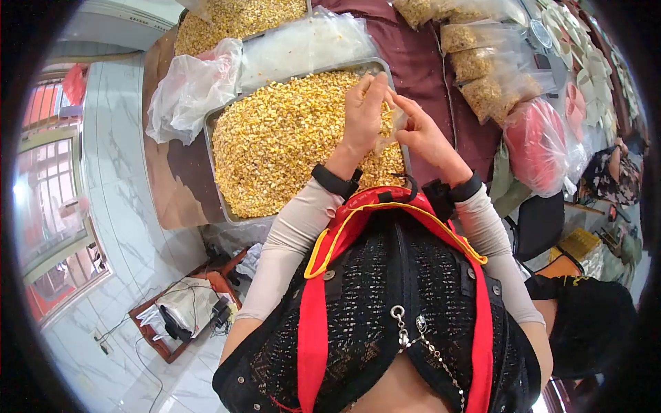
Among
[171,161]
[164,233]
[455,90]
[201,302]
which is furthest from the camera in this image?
[164,233]

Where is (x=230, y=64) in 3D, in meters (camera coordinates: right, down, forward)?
(-0.322, -0.424, 0.483)

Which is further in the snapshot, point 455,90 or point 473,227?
point 455,90

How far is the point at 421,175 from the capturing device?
1.884ft

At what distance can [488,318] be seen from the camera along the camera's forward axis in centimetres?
11.9

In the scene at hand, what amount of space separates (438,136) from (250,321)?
13.36 inches

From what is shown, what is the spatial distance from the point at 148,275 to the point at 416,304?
1.62 metres

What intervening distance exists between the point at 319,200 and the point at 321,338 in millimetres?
192

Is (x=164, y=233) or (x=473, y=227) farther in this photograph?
(x=164, y=233)

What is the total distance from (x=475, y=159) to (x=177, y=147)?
1056mm

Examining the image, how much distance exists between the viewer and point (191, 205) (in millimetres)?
676

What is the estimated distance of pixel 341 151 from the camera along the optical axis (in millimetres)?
273

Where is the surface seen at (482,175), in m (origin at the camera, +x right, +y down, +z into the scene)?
(0.467, -0.087, 0.547)

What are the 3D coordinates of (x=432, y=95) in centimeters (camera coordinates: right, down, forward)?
(28.0, -31.0, 50.6)

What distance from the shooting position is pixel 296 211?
0.996ft

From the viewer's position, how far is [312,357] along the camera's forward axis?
128mm

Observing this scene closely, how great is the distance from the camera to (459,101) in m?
0.51

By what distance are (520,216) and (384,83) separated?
3.704ft

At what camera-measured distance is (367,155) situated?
0.54 m

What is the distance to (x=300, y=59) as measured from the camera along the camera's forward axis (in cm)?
48.2

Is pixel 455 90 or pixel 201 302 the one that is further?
pixel 201 302

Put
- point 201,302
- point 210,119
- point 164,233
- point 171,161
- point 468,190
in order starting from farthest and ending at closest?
point 164,233 → point 201,302 → point 171,161 → point 210,119 → point 468,190

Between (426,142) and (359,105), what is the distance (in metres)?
0.11
